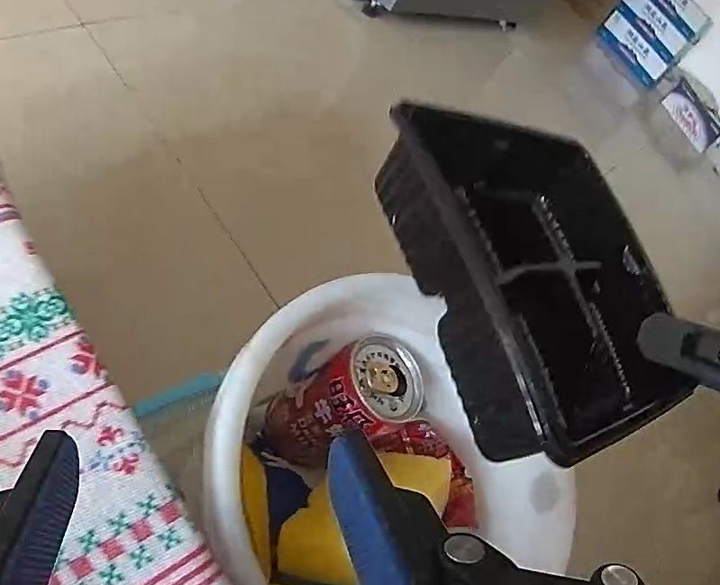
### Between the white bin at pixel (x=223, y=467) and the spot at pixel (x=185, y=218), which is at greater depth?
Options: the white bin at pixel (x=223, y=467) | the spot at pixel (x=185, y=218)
the spot at pixel (x=185, y=218)

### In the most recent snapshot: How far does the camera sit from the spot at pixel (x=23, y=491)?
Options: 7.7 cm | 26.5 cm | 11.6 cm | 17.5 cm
7.7 cm

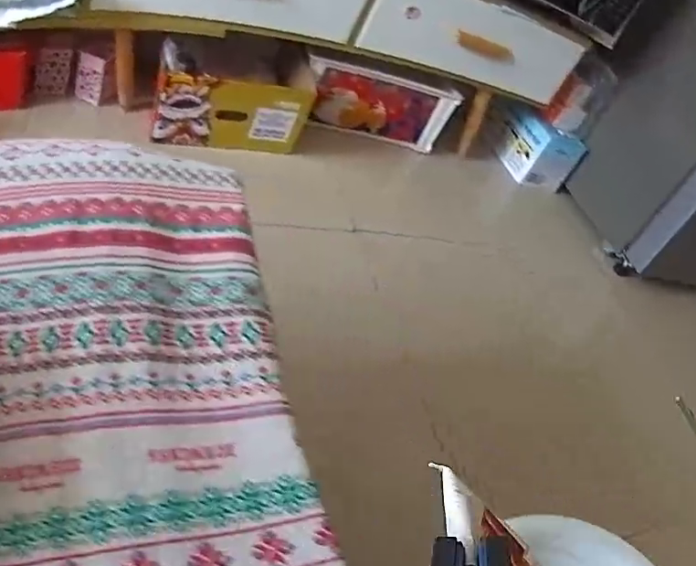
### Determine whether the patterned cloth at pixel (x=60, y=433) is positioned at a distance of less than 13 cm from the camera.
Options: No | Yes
No

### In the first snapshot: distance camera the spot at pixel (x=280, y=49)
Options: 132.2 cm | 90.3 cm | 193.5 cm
90.3 cm

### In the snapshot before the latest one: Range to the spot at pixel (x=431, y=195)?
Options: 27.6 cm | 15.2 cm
15.2 cm

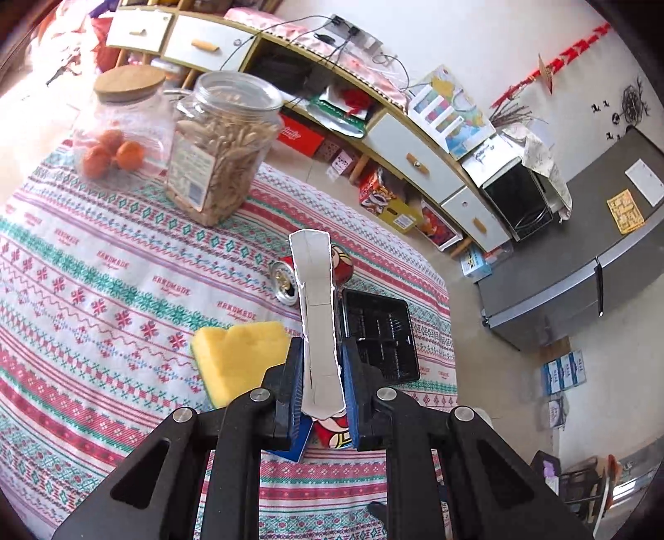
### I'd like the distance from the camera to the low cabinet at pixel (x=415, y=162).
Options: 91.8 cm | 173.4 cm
91.8 cm

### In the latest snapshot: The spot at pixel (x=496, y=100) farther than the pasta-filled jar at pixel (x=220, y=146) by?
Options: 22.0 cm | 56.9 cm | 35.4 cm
56.9 cm

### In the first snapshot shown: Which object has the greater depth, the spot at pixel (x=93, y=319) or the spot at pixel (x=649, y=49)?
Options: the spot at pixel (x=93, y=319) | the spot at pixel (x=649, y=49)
the spot at pixel (x=649, y=49)

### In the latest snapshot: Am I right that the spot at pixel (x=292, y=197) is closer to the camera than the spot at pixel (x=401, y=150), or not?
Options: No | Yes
Yes

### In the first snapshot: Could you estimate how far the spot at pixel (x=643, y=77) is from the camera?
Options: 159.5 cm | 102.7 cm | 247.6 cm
247.6 cm

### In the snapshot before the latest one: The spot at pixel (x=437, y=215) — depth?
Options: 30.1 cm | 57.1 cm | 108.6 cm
108.6 cm

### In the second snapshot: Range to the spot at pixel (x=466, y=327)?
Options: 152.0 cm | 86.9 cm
86.9 cm

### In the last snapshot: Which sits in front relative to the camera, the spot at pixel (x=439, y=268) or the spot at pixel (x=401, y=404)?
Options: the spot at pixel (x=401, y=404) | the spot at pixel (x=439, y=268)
the spot at pixel (x=401, y=404)

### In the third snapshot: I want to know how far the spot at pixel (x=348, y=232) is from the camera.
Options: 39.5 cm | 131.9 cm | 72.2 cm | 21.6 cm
39.5 cm

